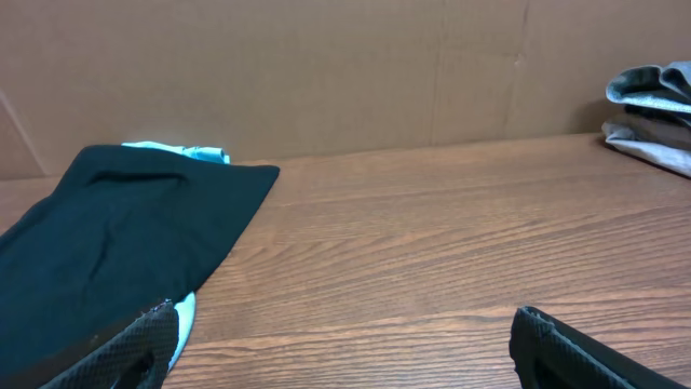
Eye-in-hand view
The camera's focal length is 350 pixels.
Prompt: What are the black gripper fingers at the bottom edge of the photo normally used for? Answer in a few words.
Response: Grasping and holding objects

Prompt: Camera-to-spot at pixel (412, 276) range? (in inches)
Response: Maybe 13.8 inches.

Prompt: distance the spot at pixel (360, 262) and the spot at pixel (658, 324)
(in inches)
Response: That's roughly 10.3 inches.

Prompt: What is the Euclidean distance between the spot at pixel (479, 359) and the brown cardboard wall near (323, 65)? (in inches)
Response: I'd say 17.5 inches.

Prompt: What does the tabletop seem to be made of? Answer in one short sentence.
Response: It seems to be made of wood or a wood-look material.

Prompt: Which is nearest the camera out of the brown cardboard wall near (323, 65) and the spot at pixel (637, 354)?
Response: The spot at pixel (637, 354), it seems.

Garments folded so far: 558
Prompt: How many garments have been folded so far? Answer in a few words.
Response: 558 garments

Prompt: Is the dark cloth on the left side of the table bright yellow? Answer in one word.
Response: No

